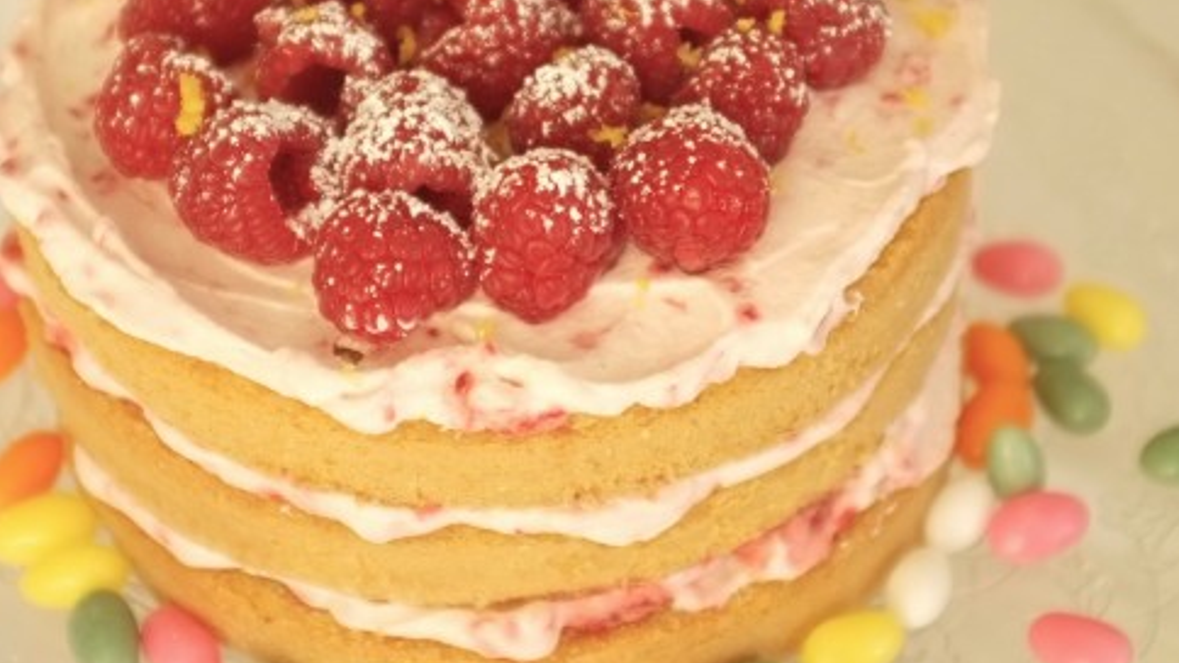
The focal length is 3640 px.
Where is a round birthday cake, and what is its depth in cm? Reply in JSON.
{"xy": [498, 242], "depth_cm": 60.4}
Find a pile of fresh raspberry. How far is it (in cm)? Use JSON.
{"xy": [488, 49], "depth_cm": 63.3}
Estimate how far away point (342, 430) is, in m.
0.617
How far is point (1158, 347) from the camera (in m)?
0.718
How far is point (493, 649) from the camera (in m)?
0.645
